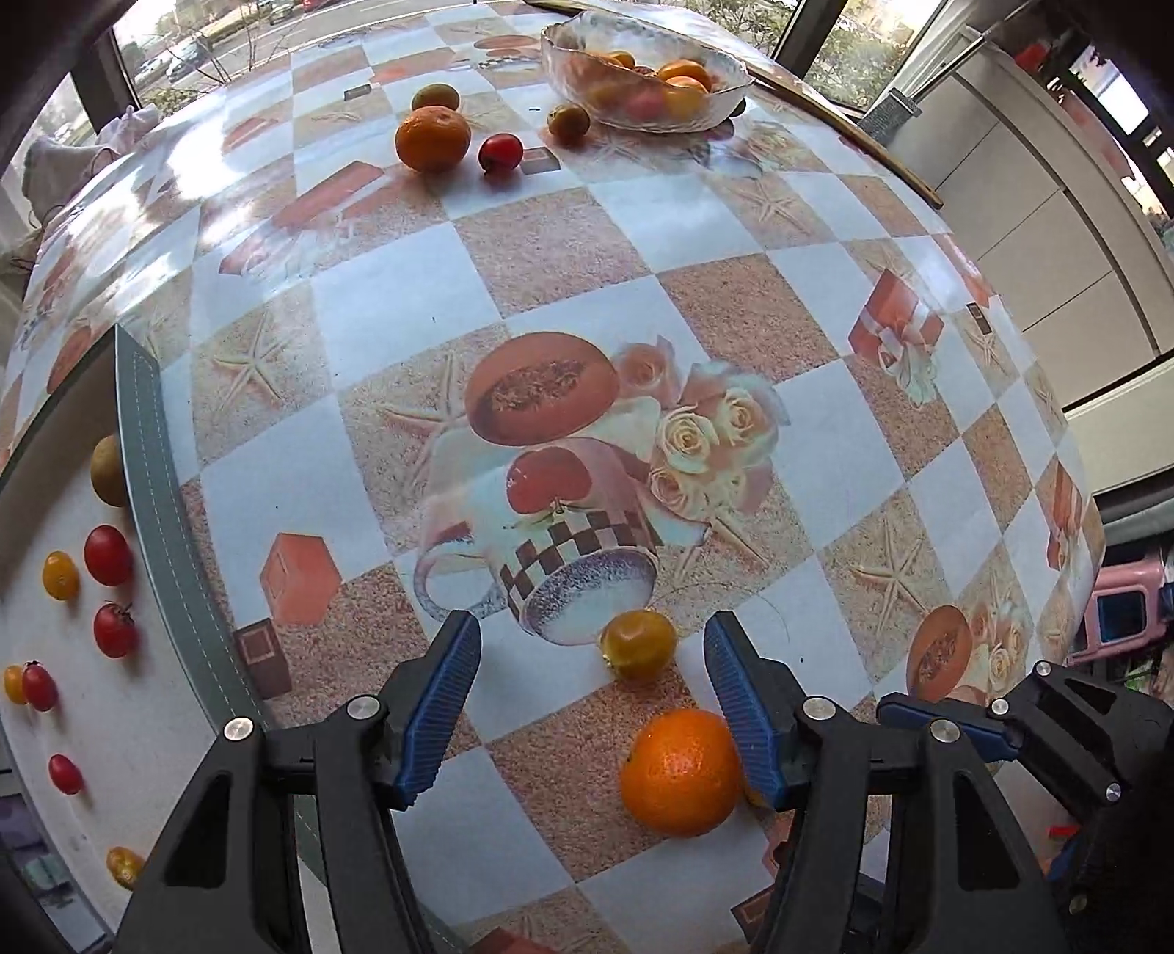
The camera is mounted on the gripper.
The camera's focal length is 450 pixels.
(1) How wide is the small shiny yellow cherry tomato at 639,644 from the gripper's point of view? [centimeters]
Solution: 2.1 cm
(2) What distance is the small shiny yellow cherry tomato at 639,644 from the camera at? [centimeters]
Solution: 11.8 cm
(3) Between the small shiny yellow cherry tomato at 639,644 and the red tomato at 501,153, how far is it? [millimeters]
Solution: 208 mm
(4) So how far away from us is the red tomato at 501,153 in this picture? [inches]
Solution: 6.2 in
